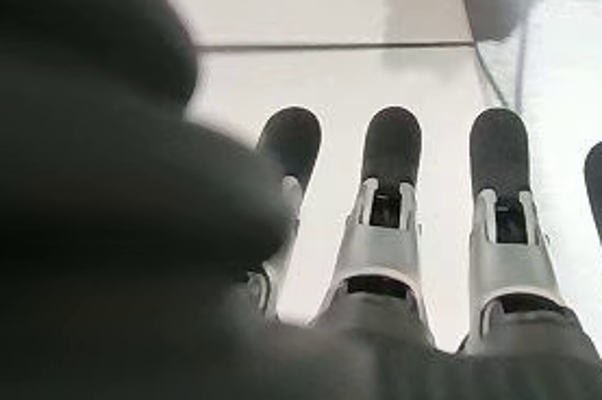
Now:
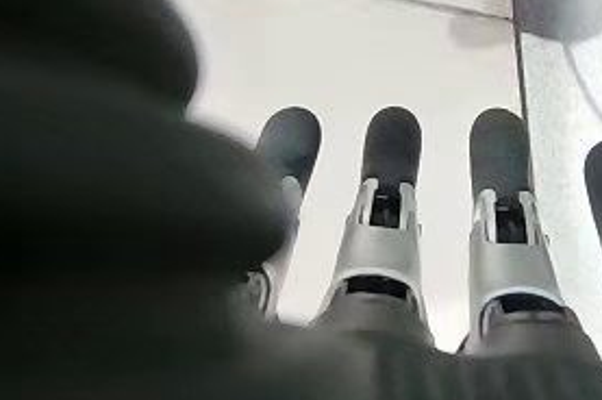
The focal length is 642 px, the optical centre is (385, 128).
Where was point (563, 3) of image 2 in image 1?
[513, 16]
